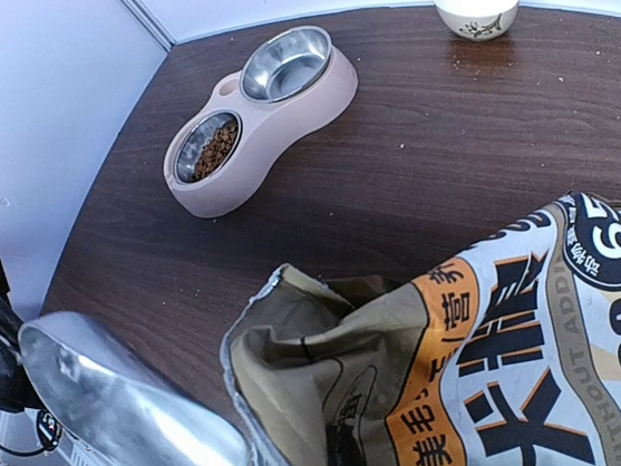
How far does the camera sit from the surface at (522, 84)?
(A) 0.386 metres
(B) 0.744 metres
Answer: (A)
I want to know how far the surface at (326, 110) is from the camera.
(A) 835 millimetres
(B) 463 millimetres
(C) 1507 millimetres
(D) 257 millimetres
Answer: (B)
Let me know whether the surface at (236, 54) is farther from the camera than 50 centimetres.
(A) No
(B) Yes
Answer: (B)
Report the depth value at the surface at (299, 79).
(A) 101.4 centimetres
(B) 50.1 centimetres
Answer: (B)
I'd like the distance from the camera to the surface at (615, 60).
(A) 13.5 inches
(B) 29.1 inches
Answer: (A)
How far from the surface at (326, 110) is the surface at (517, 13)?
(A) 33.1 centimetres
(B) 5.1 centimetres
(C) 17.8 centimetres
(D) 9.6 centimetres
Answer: (A)
